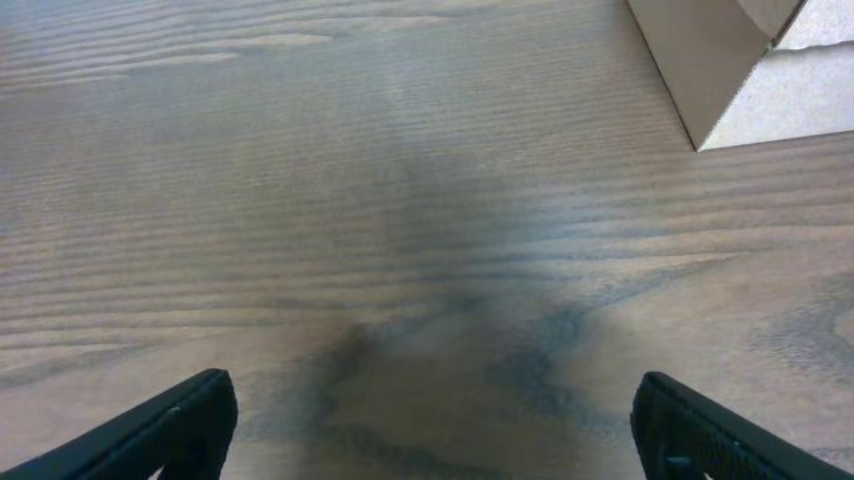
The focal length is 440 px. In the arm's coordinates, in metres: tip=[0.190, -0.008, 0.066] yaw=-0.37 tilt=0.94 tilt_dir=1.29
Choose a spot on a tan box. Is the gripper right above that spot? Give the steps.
Tan box: pixel (754, 55)
Spot straight below the gripper: (448, 424)
Offset right in the picture ≈ 0.116 m
Offset up in the picture ≈ 0.119 m
Picture right, in the arm's axes = (cos(yaw), sin(yaw)) = (cos(-0.37), sin(-0.37)) = (0.932, -0.362)
Picture up, in the arm's axes = (-sin(yaw), cos(yaw)) = (0.362, 0.932)
Move = offset right × picture right + offset up × picture up = 0.116 × (0.932, -0.362) + 0.119 × (0.362, 0.932) = (0.151, 0.069) m
New position = tip + move = (0.190, -0.008) + (0.151, 0.069) = (0.341, 0.061) m
Distance to move = √(0.151² + 0.069²) = 0.166 m
Lined up (within 0.02 m)? 0.166 ≥ 0.02, so no
